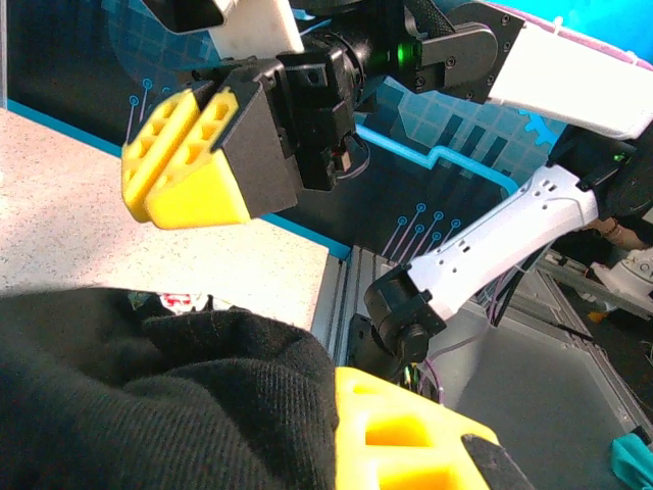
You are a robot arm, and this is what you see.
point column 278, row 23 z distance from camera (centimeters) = 18.5
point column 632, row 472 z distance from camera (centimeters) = 53.5
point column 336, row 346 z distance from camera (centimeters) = 54.2
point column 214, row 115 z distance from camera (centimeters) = 17.3
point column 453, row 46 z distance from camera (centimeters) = 23.9
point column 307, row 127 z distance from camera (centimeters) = 19.3
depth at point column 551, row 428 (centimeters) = 57.7
